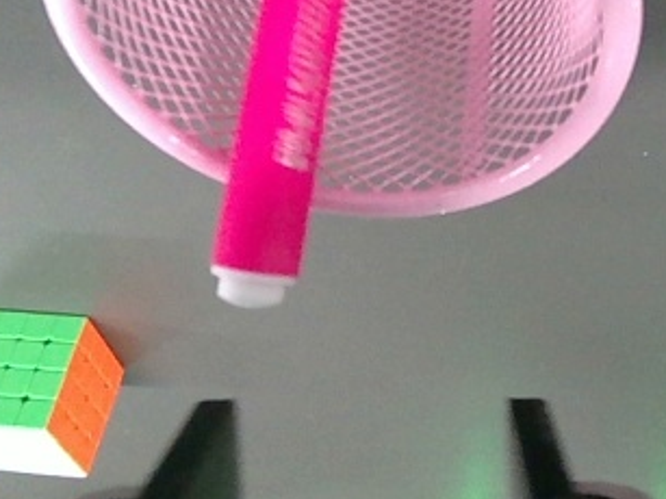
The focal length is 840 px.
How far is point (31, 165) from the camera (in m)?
0.325
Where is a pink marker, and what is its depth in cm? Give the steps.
Pixel: (261, 228)
Edges: (254, 42), (333, 56)
Size in pixels = sqrt((333 - 254)**2 + (56 - 42)**2) = 80 px
Physical size ~ 1.1 cm
Depth = focal length * physical size / size in pixels = 840 * 1.1 / 80 = 11.6 cm
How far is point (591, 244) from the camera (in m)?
0.328
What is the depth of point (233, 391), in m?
0.468
